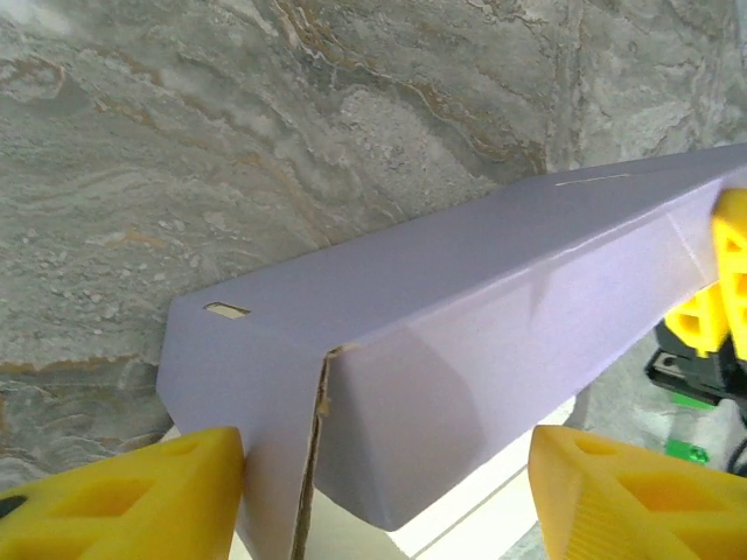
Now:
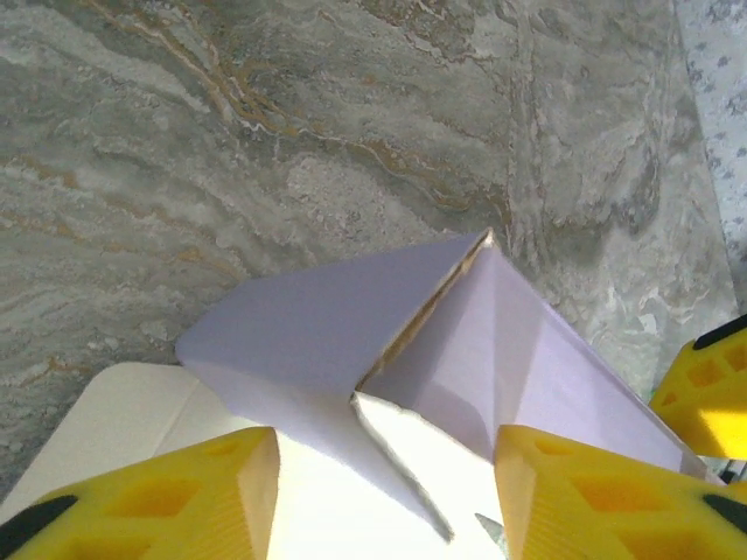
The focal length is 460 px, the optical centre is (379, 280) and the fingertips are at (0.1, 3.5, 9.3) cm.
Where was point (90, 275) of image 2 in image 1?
[166, 163]
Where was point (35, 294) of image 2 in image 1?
[121, 171]
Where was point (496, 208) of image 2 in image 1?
[533, 164]
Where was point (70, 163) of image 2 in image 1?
[157, 64]
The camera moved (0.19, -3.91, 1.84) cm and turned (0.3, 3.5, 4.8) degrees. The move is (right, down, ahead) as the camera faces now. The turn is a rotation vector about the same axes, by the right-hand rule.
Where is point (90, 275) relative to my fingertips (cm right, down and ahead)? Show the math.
Match in image 1: (166, 163)
Lens distortion: small
Without the rotation = (166, 163) rotated by (-0.3, -3.5, -4.8) degrees = (122, 182)
Disparity in y = 182 − 275 = -93 px
Pixels from centre = 182 − 280 = -98 px
Depth = (focal length × move down − pixels from centre × move ahead) / disparity = (460 × (-3.91) − (-98) × 1.84) / (-93) = (-1798.6 − (-180.32)) / (-93) = -1618.28 / (-93) = 17.4 cm
Right of the camera ≈ -11.1 cm
Down from the camera ≈ -0.2 cm
From the fingertips = (right, down, depth) − fingertips = (-11.1, -0.2, 17.4) − (0.1, 3.5, 9.3) = (-11.2, -3.7, 8.1) cm
Would the fingertips close on that exact spot? no
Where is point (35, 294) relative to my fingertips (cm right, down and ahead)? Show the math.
Match in image 1: (121, 171)
Lens distortion: small
Without the rotation = (121, 171) rotated by (-0.3, -3.5, -4.8) degrees = (74, 193)
Disparity in y = 193 − 294 = -101 px
Pixels from centre = 193 − 280 = -87 px
Depth = (focal length × move down − pixels from centre × move ahead) / disparity = (460 × (-3.91) − (-87) × 1.84) / (-101) = (-1798.6 − (-160.08)) / (-101) = -1638.52 / (-101) = 16.2 cm
Right of the camera ≈ -12.3 cm
Down from the camera ≈ 0.5 cm
From the fingertips = (right, down, depth) − fingertips = (-12.3, 0.5, 16.2) − (0.1, 3.5, 9.3) = (-12.4, -3.0, 6.9) cm
Would the fingertips close on that exact spot? no
